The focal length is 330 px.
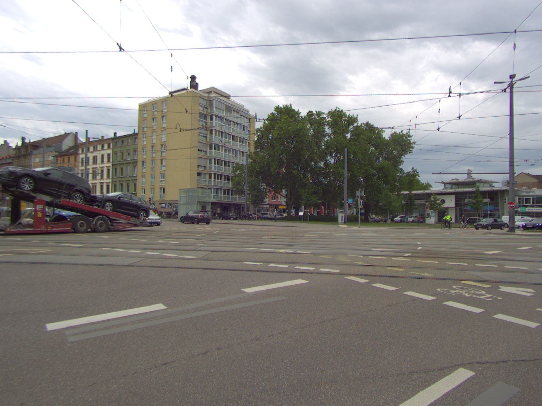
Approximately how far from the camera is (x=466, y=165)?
35.9 meters

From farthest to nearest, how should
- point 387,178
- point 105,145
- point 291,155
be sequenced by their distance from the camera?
point 105,145 > point 387,178 > point 291,155

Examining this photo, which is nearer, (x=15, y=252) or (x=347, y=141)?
(x=15, y=252)

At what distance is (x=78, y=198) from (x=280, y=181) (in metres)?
42.7

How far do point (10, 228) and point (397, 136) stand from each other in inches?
2462

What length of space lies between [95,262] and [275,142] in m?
51.6

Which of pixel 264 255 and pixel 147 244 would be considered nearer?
pixel 264 255

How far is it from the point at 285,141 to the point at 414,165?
1083 inches

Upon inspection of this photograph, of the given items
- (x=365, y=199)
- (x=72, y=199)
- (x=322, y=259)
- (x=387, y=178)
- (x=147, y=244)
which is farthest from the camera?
(x=365, y=199)

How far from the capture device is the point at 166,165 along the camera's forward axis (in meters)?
62.8

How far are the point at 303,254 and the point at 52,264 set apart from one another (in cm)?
653

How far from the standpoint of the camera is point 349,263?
28.8 feet

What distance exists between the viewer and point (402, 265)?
8.51 m

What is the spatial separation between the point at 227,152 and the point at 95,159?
109 ft

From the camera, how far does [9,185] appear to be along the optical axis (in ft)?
55.1

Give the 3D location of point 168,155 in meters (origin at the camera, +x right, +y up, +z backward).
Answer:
(-19.57, 8.70, -62.61)

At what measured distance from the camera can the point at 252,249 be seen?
11.4 metres

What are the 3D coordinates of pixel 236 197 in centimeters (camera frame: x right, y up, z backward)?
(-725, 107, -6965)

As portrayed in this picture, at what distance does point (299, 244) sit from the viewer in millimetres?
13196

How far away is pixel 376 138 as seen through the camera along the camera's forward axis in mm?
65948

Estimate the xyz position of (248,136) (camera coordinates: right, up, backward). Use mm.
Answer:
(-5181, 14434, -75590)

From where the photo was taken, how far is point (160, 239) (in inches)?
542
